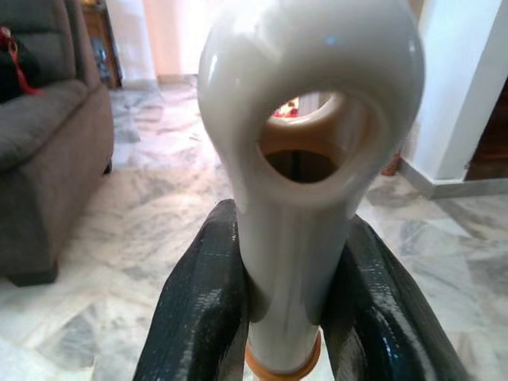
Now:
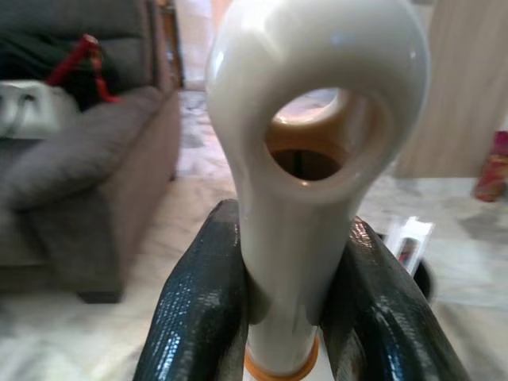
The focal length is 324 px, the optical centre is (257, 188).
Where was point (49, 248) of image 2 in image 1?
out of view
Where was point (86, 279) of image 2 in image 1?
[15, 260]
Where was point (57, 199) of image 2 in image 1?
out of view
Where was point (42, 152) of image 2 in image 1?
out of view
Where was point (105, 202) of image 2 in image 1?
[29, 183]
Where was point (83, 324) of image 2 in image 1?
[15, 304]
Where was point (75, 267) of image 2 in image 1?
[3, 248]
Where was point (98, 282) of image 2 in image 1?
[29, 262]
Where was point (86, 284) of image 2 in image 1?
[15, 265]
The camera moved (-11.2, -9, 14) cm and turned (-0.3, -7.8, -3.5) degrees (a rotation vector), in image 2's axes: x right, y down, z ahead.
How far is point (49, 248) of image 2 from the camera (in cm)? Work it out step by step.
In image 1: out of view, so can't triangulate
Estimated depth ≈ 84.8 cm
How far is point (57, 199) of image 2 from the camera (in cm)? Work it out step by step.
In image 1: out of view, so can't triangulate
Estimated depth ≈ 79.8 cm
